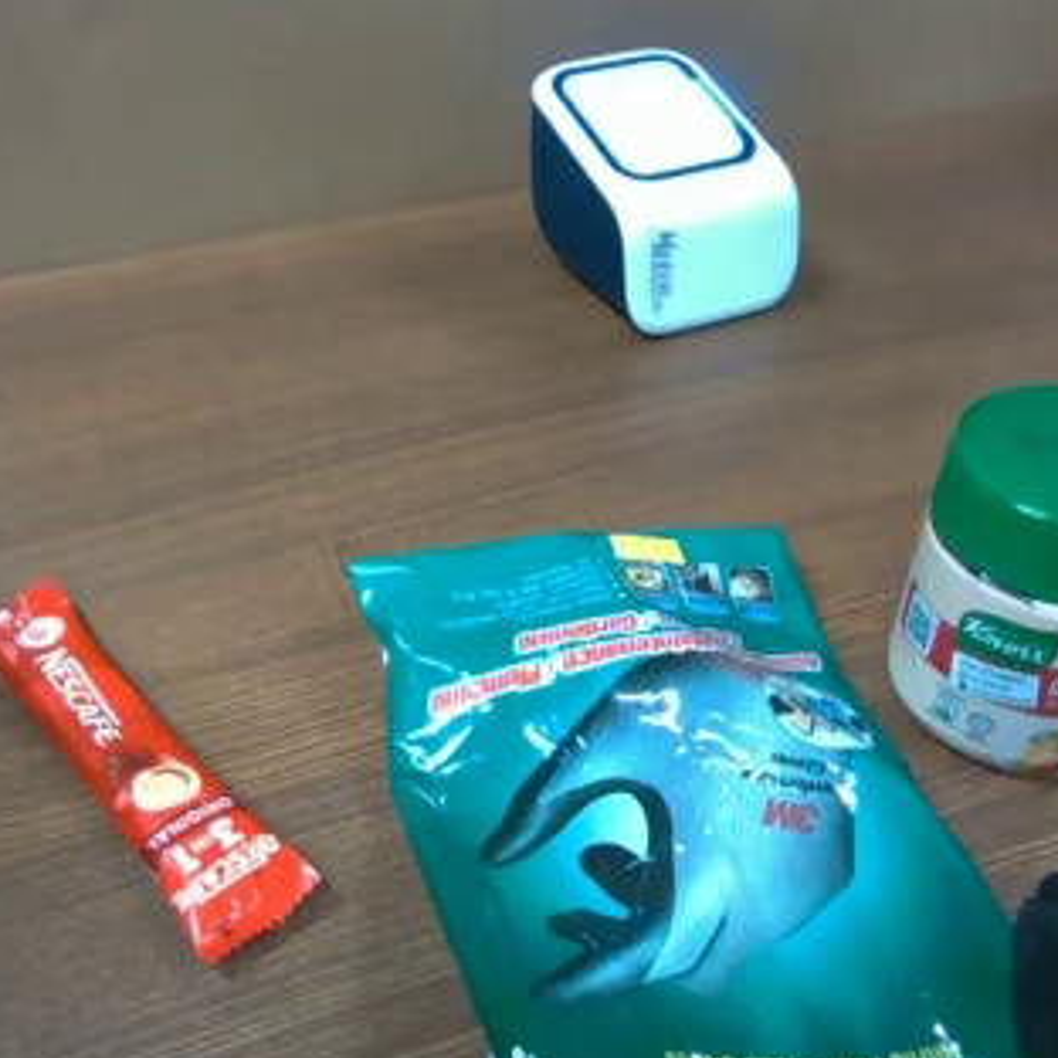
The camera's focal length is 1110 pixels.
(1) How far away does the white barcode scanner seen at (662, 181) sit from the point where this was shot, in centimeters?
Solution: approx. 46.7 cm
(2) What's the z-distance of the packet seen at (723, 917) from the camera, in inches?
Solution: approx. 9.6 in
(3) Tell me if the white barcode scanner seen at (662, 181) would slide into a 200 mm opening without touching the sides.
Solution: yes
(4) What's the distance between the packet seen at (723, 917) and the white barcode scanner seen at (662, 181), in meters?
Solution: approx. 0.328 m
